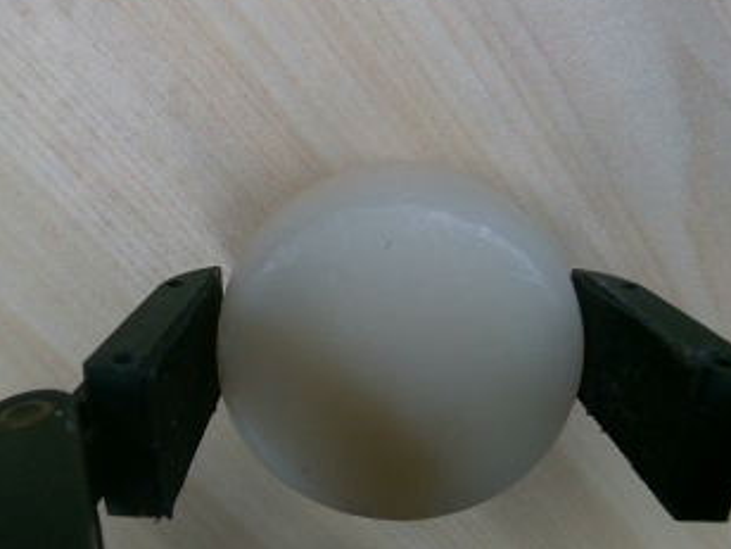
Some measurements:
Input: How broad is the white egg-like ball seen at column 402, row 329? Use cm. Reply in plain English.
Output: To fit around the white egg-like ball seen at column 402, row 329, the fingers should spread 5.6 cm.
